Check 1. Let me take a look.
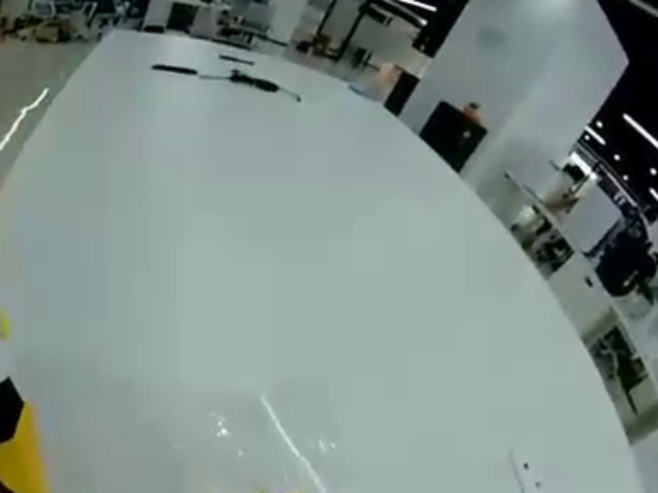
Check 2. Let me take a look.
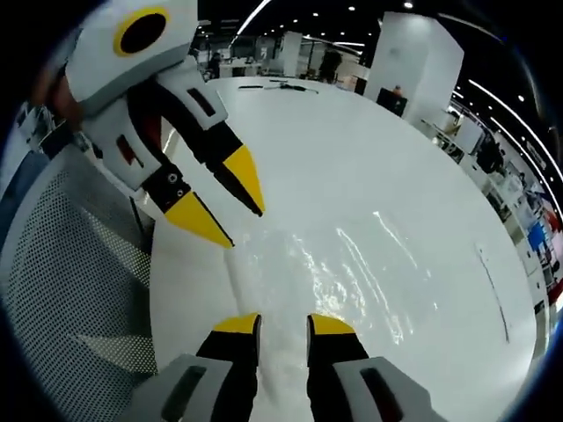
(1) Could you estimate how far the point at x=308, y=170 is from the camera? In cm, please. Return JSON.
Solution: {"answer_cm": 29.9}
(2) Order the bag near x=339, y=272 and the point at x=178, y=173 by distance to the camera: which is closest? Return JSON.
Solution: {"answer": "point at x=178, y=173"}
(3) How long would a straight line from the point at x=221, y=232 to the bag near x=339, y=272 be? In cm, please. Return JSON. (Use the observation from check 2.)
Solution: {"answer_cm": 13.3}
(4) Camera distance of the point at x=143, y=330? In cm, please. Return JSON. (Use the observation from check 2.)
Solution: {"answer_cm": 12.4}
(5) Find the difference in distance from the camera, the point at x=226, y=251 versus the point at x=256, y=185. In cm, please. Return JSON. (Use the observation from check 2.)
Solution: {"answer_cm": 6.4}
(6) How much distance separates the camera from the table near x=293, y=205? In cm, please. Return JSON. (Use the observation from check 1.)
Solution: {"answer_cm": 52.3}
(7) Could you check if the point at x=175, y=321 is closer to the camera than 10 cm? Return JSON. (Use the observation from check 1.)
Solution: {"answer": false}
